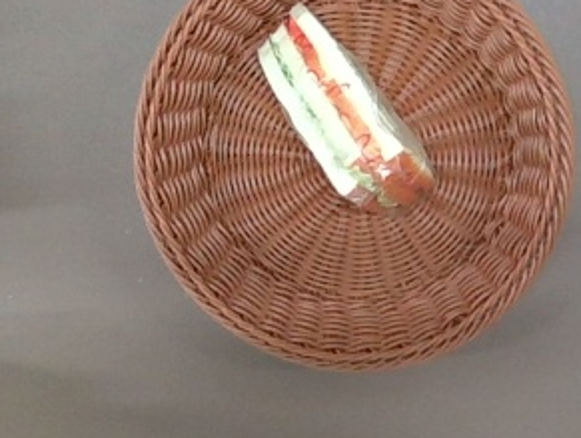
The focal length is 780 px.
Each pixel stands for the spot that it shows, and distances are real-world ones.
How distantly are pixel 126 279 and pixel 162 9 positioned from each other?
0.202 metres

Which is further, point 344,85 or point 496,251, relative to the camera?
point 496,251

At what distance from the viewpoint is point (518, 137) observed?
52.9 cm

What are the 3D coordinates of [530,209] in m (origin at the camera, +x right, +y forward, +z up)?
(0.165, 0.519, 0.007)

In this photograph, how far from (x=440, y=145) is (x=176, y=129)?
18.3cm

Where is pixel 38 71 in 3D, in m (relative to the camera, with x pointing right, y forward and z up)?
(-0.178, 0.593, 0.105)

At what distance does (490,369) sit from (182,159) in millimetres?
280

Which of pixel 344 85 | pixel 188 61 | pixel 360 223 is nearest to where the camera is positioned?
pixel 344 85

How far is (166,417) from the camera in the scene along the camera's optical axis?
2.077ft

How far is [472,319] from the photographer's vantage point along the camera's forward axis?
526 mm

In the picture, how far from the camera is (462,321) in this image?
530 mm

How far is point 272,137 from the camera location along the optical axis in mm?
564

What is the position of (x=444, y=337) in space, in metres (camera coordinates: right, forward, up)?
(0.108, 0.533, -0.083)

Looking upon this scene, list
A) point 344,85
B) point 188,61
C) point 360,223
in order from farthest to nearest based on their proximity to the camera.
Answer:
point 360,223 → point 188,61 → point 344,85

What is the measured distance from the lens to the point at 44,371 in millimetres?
640

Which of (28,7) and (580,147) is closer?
(580,147)

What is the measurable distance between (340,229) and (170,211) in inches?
4.74

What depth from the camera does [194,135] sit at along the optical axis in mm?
564

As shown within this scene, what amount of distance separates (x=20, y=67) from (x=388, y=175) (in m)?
0.302

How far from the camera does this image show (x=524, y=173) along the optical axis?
1.724 ft

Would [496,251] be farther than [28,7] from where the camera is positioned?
No

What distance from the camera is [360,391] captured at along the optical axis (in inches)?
23.83

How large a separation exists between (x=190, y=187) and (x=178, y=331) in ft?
0.401
